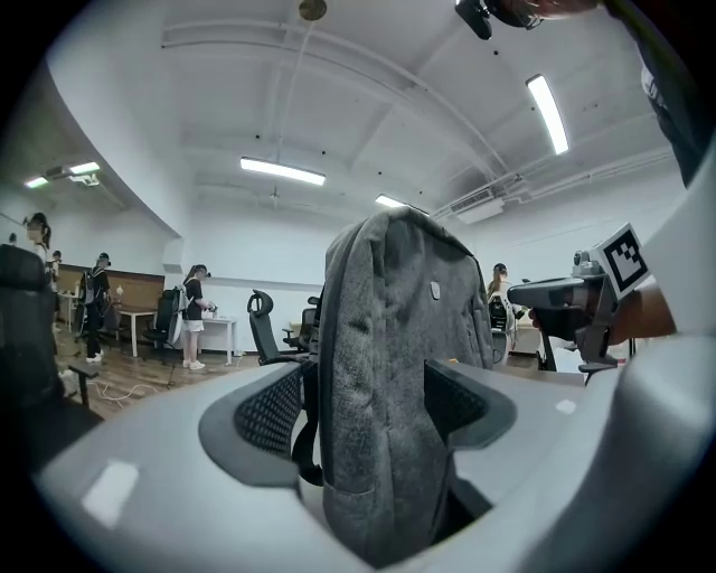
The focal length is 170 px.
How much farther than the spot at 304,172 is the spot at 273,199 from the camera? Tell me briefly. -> 0.85 meters behind.
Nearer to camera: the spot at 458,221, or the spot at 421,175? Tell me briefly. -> Closer: the spot at 421,175
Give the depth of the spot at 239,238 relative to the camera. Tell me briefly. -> Maybe 2.77 meters.
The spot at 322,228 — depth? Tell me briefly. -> Depth: 3.59 meters.
